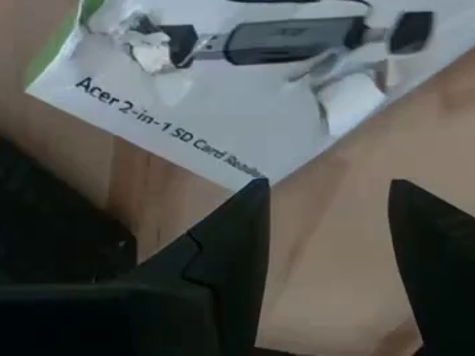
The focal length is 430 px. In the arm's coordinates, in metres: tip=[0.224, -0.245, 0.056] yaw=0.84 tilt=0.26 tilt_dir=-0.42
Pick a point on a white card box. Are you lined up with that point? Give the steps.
White card box: pixel (302, 28)
Going straight down, the gripper lands at: (309, 93)
Gap right in the image ≈ -0.003 m
Gap up in the image ≈ 0.027 m
Image right, in the arm's axes = (cos(yaw), sin(yaw)) = (cos(0.84), sin(0.84)) = (0.667, 0.745)
Image up, in the arm's axes = (-sin(yaw), cos(yaw)) = (-0.745, 0.667)
Move = gap right × image right + gap up × image up = -0.003 × (0.667, 0.745) + 0.027 × (-0.745, 0.667) = (-0.022, 0.016) m
Goal = tip + move = (0.224, -0.245) + (-0.022, 0.016) = (0.202, -0.229) m
Length of the move = √((-0.022)² + 0.016²) = 0.027 m
Lined up (within 0.02 m)? 0.027 ≥ 0.02, so no
